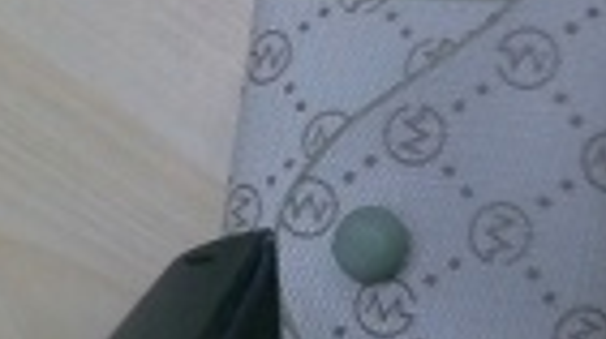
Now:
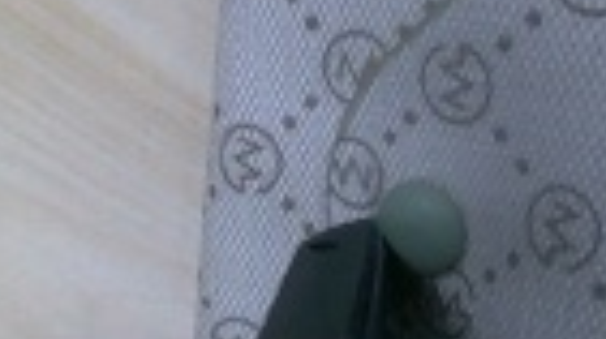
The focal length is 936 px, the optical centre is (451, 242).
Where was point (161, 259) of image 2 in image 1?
hidden
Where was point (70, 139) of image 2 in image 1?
[122, 222]
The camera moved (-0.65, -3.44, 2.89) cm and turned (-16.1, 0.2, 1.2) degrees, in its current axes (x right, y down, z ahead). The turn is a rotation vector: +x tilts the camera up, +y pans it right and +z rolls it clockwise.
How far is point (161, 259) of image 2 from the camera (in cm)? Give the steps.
In image 1: hidden, so can't triangulate
Estimated depth ≈ 13.2 cm
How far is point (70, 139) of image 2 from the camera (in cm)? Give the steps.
In image 1: (122, 222)
Lens distortion: small
Without the rotation = (122, 222) rotated by (16.1, -0.2, -1.2) degrees = (100, -43)
Parallax in y = -43 - 139 = -182 px
Pixels from centre = -43 - 242 = -285 px
Depth = (focal length · move down - pixels from centre · move ahead) / parallax = (936 · (-3.44) - (-285) · 2.89) / (-182) = (-3219.84 - (-823.65)) / (-182) = -2396.19 / (-182) = 13.2 cm
